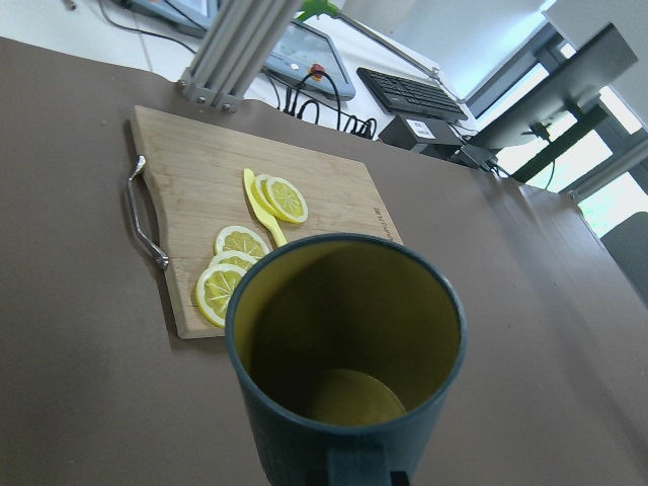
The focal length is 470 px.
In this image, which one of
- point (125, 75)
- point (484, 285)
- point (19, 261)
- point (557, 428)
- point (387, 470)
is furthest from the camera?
point (484, 285)

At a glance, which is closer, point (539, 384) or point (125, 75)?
point (125, 75)

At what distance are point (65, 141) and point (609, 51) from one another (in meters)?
0.96

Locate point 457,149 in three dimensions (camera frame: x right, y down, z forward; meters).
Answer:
(0.326, -0.237, 1.158)

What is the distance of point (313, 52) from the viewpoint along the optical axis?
3.361 feet

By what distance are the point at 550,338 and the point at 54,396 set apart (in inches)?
28.18

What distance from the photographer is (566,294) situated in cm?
92.1

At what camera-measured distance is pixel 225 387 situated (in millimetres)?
365

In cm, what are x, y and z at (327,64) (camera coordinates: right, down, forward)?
(0.7, -39.9, 103.4)

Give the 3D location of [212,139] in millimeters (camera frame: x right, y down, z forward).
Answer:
(-119, -113, 498)

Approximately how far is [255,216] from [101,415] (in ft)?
0.76

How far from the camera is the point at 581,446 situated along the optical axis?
640mm

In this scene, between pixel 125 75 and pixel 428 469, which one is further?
pixel 125 75

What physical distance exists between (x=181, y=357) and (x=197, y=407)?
0.04m

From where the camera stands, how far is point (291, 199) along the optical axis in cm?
50.6

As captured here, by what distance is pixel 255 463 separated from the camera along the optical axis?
346 millimetres

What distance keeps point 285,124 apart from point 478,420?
1.424 ft

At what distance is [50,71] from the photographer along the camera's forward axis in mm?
435

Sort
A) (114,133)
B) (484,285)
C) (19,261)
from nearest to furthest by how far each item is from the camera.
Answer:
(19,261), (114,133), (484,285)

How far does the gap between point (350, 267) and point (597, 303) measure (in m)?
1.01

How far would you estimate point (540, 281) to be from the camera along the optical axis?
871mm

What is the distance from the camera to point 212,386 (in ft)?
1.18

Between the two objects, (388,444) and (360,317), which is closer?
(388,444)
